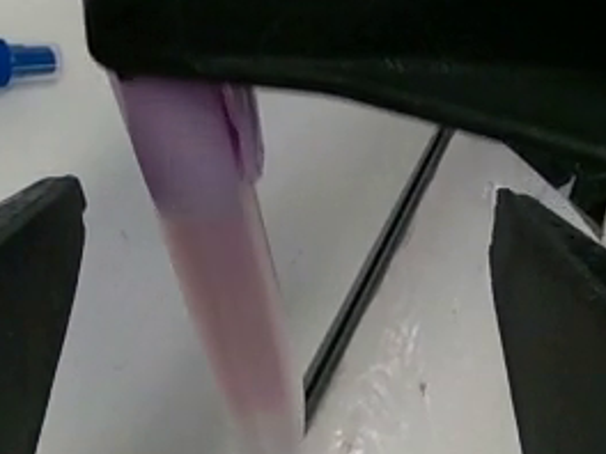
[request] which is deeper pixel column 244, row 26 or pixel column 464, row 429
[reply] pixel column 464, row 429
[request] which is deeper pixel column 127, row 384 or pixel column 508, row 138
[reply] pixel column 127, row 384
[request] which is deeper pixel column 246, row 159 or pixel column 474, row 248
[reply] pixel column 474, row 248
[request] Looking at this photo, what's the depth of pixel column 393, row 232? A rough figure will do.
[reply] 50 centimetres
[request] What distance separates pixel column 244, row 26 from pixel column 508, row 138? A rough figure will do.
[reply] 4 centimetres
